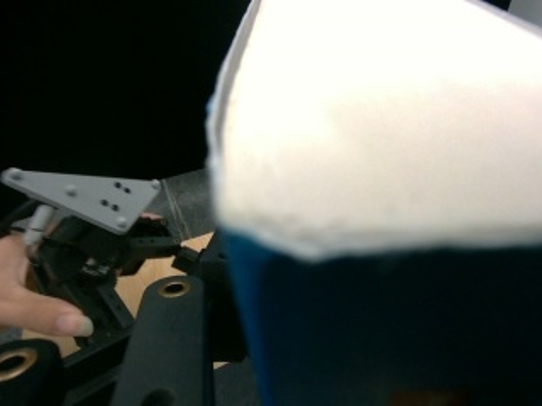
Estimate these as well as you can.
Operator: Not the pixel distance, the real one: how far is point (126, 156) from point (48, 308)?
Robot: Approx. 1.161 m
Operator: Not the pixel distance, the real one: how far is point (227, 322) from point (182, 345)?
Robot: Approx. 0.018 m
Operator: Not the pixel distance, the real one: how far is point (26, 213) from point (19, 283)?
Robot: Approx. 0.050 m
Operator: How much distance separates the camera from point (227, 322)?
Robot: Approx. 0.081 m
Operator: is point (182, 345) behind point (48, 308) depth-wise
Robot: No
